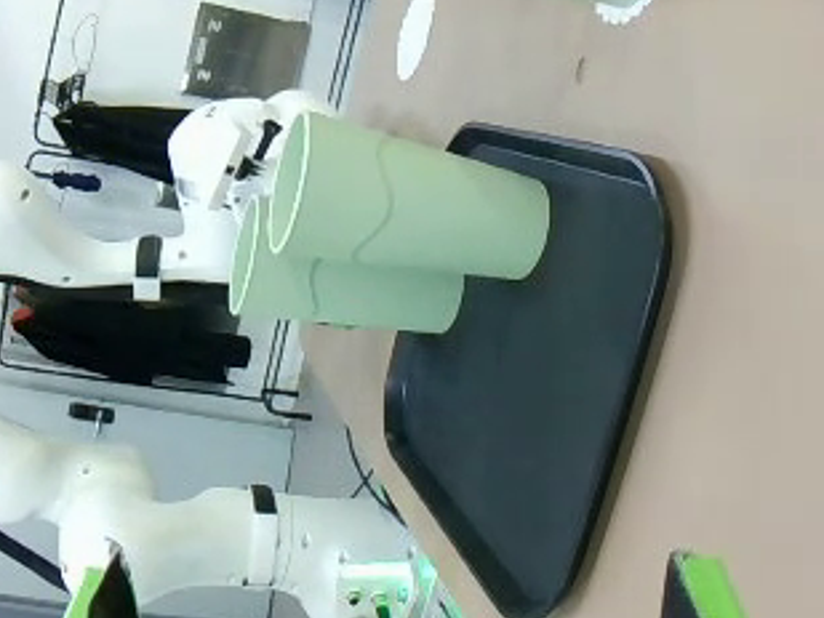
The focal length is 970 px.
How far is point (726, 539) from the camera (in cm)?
38.1
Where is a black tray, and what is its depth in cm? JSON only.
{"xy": [510, 406], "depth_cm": 59.0}
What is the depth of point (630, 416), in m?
0.467
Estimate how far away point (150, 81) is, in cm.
404.2
